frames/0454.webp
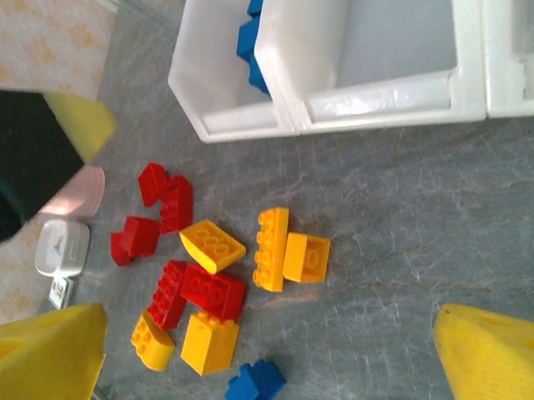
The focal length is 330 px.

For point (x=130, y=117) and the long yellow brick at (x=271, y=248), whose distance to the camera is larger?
point (x=130, y=117)
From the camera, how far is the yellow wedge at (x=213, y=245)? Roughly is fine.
0.29m
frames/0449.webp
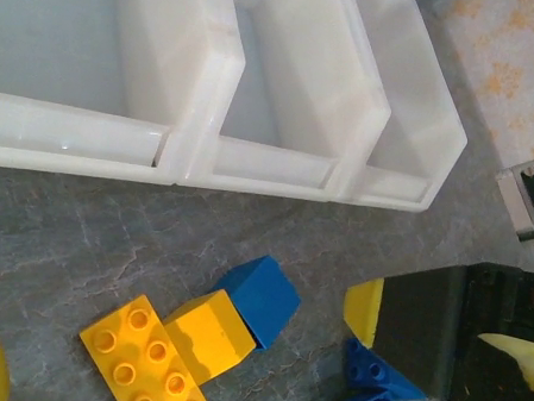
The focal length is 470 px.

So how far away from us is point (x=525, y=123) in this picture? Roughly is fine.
0.68m
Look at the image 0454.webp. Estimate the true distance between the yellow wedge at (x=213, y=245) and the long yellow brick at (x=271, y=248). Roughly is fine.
0.06m
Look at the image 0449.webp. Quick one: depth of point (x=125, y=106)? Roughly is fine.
0.25m
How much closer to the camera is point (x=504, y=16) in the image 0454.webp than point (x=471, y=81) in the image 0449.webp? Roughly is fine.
0.57m
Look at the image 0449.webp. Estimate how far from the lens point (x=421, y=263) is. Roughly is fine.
0.42m
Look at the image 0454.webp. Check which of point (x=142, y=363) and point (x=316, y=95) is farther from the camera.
point (x=142, y=363)
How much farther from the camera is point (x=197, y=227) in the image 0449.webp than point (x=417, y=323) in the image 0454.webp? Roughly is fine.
0.07m
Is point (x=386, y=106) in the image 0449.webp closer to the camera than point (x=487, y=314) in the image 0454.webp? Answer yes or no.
no
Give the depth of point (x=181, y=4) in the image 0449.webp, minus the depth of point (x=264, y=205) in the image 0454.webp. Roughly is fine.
-0.08m
